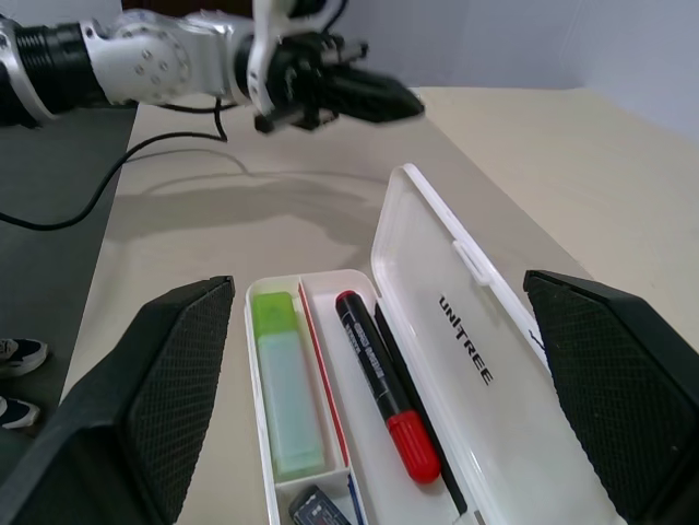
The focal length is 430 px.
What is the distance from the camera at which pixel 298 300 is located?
292 millimetres

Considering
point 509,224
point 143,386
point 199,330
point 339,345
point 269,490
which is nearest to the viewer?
point 143,386

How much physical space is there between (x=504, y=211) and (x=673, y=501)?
0.386 metres

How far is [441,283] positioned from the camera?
23.1cm

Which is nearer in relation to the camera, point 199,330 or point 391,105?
point 199,330

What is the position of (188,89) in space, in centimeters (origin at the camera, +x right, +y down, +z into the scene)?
(-11.4, -12.8, 31.4)

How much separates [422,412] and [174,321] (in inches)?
7.21

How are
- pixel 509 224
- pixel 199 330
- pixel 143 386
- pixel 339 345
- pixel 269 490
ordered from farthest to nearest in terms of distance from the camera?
pixel 509 224, pixel 339 345, pixel 269 490, pixel 199 330, pixel 143 386

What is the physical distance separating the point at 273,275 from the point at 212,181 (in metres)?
0.144

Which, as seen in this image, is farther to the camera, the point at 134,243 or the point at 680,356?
the point at 134,243

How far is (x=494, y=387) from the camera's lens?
0.632ft

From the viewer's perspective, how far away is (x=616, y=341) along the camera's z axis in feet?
0.227

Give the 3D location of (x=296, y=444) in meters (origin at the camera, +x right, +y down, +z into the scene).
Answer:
(-0.023, 0.089, 0.211)

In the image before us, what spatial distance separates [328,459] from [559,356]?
0.151 m

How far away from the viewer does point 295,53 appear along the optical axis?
28.2cm

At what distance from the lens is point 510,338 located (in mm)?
179

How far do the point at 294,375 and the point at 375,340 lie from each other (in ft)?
0.167

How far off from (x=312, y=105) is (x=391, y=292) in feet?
0.454

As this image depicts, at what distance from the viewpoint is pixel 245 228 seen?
0.359 meters

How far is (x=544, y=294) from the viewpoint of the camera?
94 millimetres

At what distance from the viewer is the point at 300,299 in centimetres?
29.2

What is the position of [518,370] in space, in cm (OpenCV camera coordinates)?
(7.1, 4.4, 17.6)

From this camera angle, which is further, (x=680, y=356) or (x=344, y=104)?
(x=344, y=104)
